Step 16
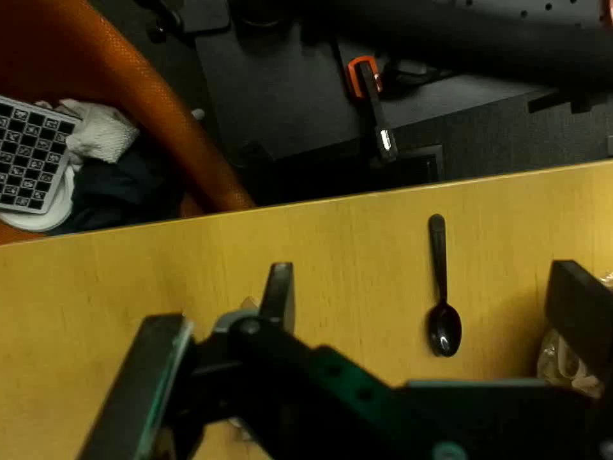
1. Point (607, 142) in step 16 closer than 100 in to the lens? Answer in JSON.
{"estimate": true}
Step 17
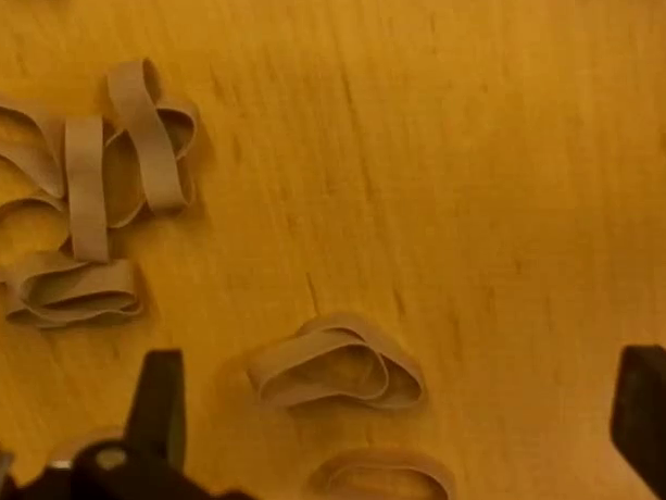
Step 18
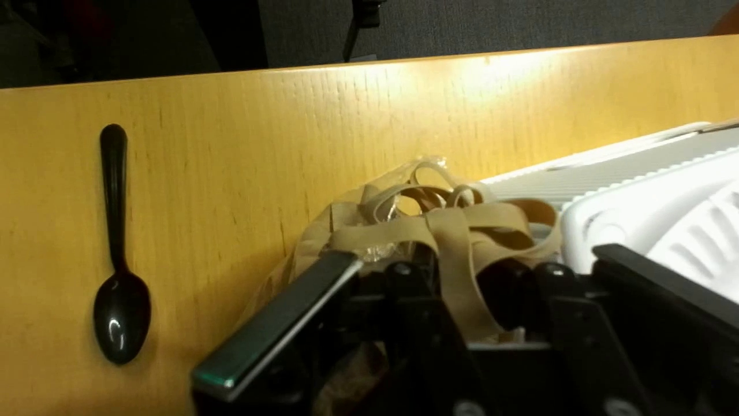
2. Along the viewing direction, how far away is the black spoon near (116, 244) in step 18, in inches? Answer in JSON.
{"estimate_in": 11.3}
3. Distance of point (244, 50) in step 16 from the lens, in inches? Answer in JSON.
{"estimate_in": 19.6}
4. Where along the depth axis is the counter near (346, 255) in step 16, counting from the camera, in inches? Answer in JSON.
{"estimate_in": 20.5}
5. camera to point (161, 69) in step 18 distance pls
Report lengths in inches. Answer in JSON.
{"estimate_in": 39.6}
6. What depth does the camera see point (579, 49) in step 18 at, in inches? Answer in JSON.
{"estimate_in": 14.3}
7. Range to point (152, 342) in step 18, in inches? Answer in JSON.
{"estimate_in": 11.7}
